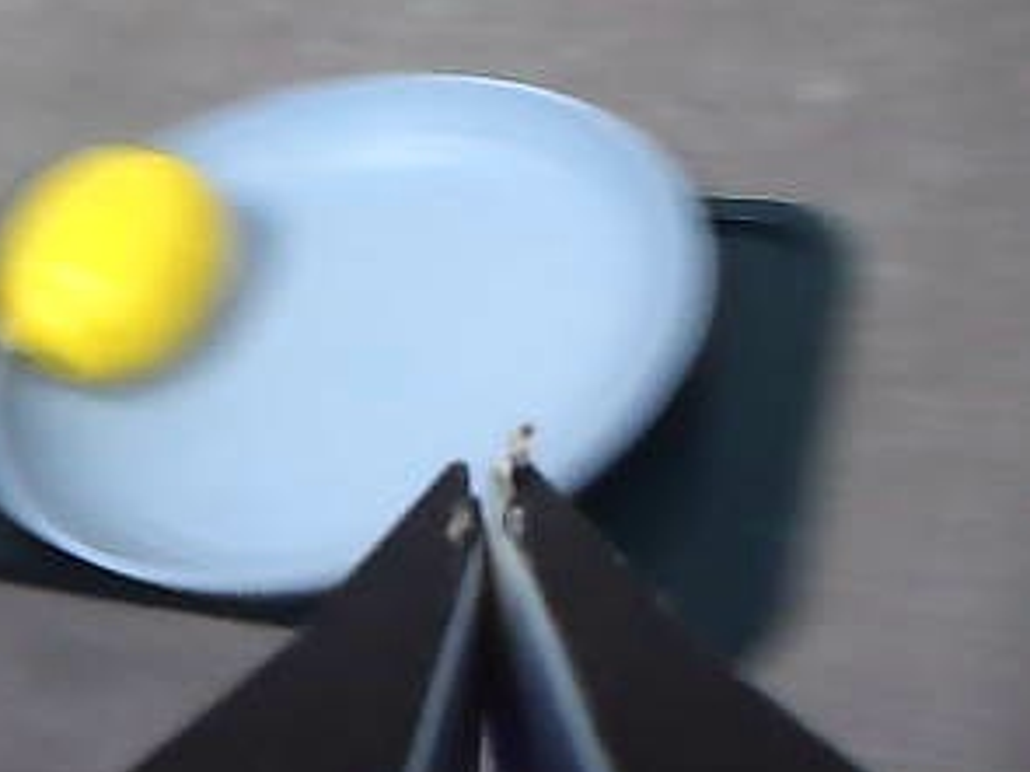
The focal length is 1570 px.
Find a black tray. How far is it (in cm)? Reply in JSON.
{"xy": [707, 501], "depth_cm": 39.3}
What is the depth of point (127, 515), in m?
0.409
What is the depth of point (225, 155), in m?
0.500
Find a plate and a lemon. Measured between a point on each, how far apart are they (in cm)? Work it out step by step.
Plate: at (480, 260), depth ≈ 46.4 cm
Lemon: at (116, 249), depth ≈ 42.2 cm
Difference across the image ≈ 9.7 cm
Depth difference = 46.4 - 42.2 = 4.2 cm
Total distance = sqrt(difference across the image^2 + depth difference^2) = sqrt(9.7^2 + 4.2^2) = 10.6 cm
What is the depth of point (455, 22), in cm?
58.9
